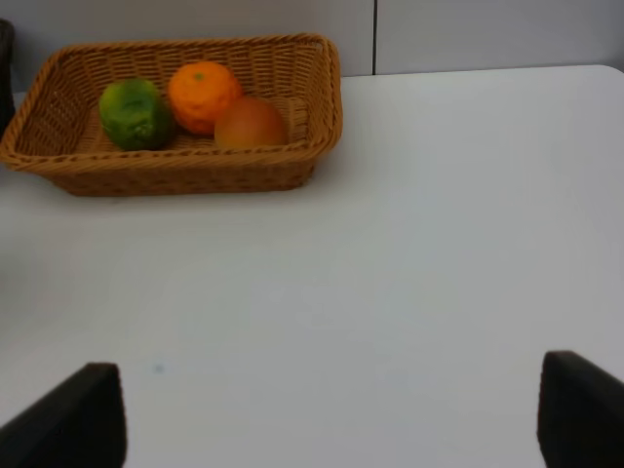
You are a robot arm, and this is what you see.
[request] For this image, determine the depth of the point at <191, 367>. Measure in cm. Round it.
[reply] Roughly 42cm.
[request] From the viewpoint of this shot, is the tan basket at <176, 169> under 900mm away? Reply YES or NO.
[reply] YES.
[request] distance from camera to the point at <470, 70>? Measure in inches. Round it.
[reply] I'd estimate 26in.
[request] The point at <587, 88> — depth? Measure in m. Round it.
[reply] The camera is 0.62m from the point at <587, 88>.
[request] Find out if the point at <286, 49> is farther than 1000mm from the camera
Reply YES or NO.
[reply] NO.
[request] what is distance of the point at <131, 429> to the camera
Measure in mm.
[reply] 394mm from the camera.
